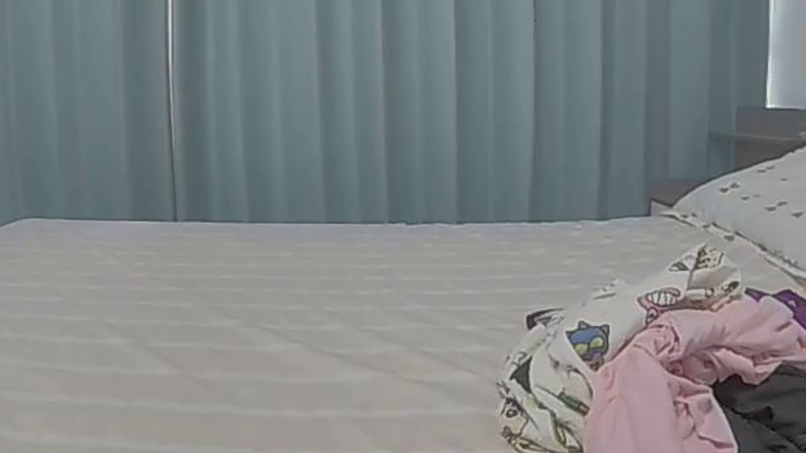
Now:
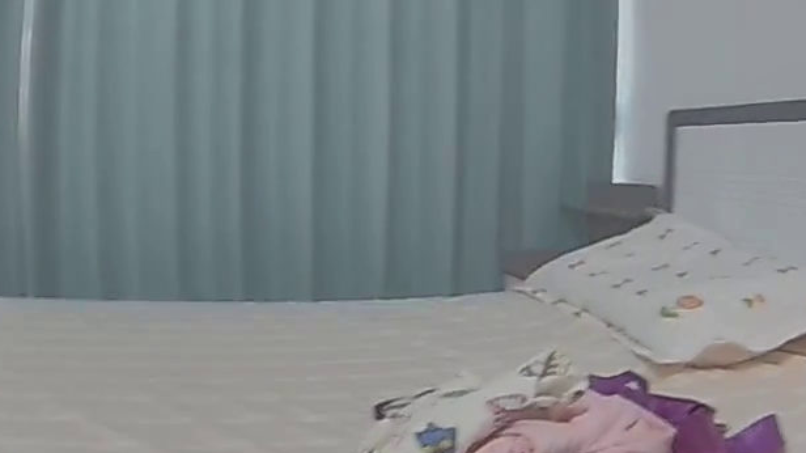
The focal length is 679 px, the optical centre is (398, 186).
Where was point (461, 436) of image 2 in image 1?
[612, 334]
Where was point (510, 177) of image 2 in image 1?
[657, 102]
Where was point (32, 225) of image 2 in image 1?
[182, 154]
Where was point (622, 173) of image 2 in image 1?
[775, 97]
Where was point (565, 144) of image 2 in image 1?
[715, 68]
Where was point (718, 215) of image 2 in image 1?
out of view
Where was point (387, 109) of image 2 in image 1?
[530, 33]
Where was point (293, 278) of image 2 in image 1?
[438, 204]
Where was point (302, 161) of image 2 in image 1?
[446, 87]
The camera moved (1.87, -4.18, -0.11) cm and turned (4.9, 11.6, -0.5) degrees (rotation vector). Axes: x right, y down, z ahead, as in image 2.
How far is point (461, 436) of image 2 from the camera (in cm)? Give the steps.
Same point in image 1: (612, 334)
Lens distortion: too large to triangulate
Depth ≈ 57.1 cm
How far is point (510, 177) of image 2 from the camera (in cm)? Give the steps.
Same point in image 1: (657, 102)
Lens distortion: too large to triangulate
Depth ≈ 197.5 cm
